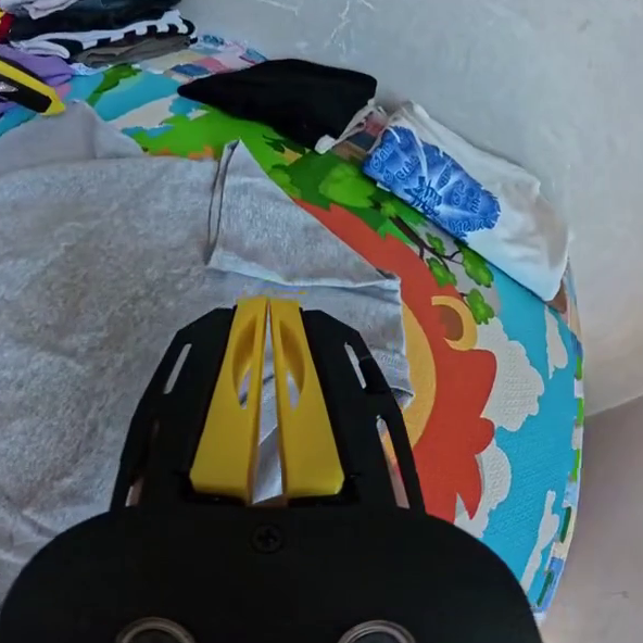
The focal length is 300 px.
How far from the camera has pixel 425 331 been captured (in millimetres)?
334

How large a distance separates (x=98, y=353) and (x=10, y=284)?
0.399 ft

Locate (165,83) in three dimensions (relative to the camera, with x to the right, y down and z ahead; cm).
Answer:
(-28.0, -45.5, 42.3)

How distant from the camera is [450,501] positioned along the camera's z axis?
25.0cm

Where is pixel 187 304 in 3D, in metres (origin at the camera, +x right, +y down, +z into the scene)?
(-0.114, -0.014, 0.245)

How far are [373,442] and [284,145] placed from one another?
46.7cm

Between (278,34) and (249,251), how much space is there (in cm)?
68.7

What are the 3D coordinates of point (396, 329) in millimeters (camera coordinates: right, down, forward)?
(76, 8, 308)

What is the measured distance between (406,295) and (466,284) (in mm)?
122

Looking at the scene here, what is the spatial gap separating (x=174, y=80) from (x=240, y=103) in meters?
0.193

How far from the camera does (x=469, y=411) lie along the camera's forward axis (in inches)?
11.98

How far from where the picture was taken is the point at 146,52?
44.5 cm

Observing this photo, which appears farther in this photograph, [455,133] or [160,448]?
[455,133]

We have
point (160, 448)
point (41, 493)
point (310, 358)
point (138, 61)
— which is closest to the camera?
point (160, 448)

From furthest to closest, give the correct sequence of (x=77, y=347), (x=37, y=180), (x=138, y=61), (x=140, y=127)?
(x=138, y=61)
(x=140, y=127)
(x=37, y=180)
(x=77, y=347)

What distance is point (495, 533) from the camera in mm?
247

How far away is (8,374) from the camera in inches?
6.12

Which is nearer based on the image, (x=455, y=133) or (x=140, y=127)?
(x=140, y=127)

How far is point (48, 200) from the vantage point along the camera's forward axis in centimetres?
23.2

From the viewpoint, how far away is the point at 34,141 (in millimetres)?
256

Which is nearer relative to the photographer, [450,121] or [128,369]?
[128,369]

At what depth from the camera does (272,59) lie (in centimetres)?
60.6

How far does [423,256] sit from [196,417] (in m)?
0.390
